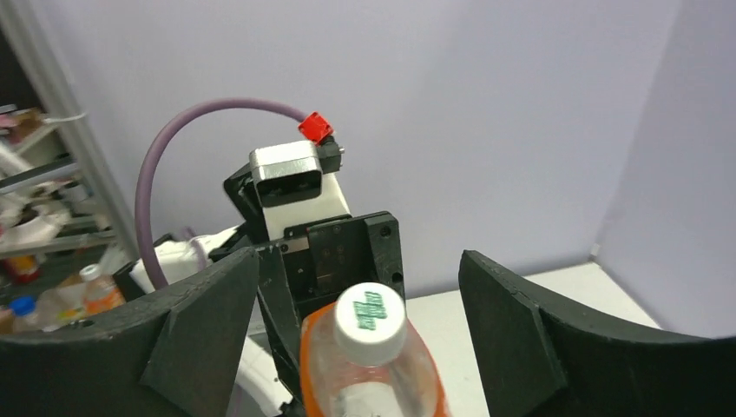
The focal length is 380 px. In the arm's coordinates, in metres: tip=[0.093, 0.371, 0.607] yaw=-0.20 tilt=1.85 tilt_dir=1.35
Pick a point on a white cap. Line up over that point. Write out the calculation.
White cap: pixel (369, 308)
Going straight down, the gripper lands at: (361, 295)
Offset right in the picture ≈ 0.003 m
Offset up in the picture ≈ -0.006 m
Picture right, in the arm's axes = (cos(yaw), sin(yaw)) = (cos(-0.20), sin(-0.20)) = (0.980, -0.199)
Picture up, in the arm's axes = (-sin(yaw), cos(yaw)) = (0.199, 0.980)
Move = offset right * picture right + offset up * picture up = 0.003 * (0.980, -0.199) + (-0.006) * (0.199, 0.980) = (0.002, -0.006) m
Goal = tip + move = (0.093, 0.371) + (0.002, -0.006) = (0.095, 0.365) m
Distance to move = sqrt(0.002^2 + (-0.006)^2) = 0.006 m
Lined up before moving (within 0.02 m)? 0.006 < 0.02, so yes
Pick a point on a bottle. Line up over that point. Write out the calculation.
Bottle: pixel (374, 334)
Going straight down, the gripper lands at: (361, 295)
Offset right in the picture ≈ 0.004 m
Offset up in the picture ≈ -0.016 m
Picture right, in the arm's axes = (cos(yaw), sin(yaw)) = (cos(-0.20), sin(-0.20)) = (0.980, -0.199)
Picture up, in the arm's axes = (-sin(yaw), cos(yaw)) = (0.199, 0.980)
Move = offset right * picture right + offset up * picture up = 0.004 * (0.980, -0.199) + (-0.016) * (0.199, 0.980) = (0.001, -0.016) m
Goal = tip + move = (0.093, 0.371) + (0.001, -0.016) = (0.094, 0.355) m
Distance to move = sqrt(0.001^2 + (-0.016)^2) = 0.016 m
Lined up before moving (within 0.02 m)? 0.016 < 0.02, so yes
